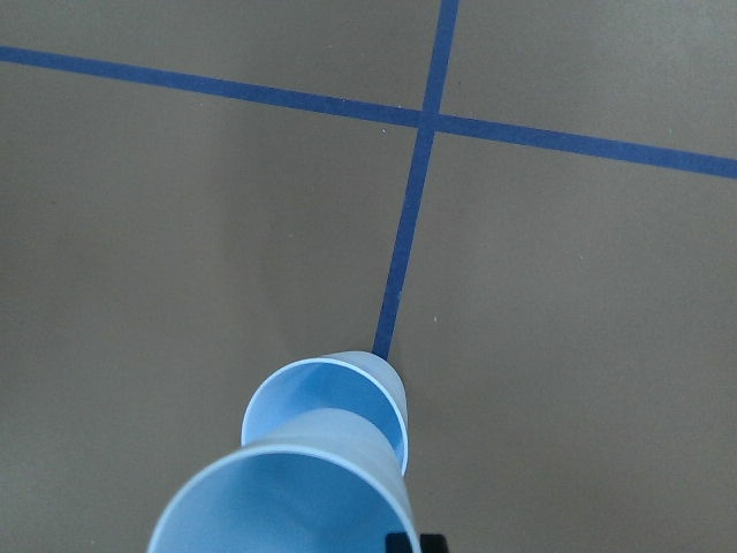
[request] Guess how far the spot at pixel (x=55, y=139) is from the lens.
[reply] 0.351 meters.
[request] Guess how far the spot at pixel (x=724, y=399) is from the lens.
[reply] 0.284 meters.
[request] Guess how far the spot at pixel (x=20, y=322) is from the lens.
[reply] 0.360 meters.
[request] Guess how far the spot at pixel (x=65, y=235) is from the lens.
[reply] 0.352 meters.
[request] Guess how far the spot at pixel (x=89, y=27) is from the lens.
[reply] 0.345 meters.
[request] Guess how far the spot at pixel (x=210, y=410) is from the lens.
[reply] 0.336 meters.
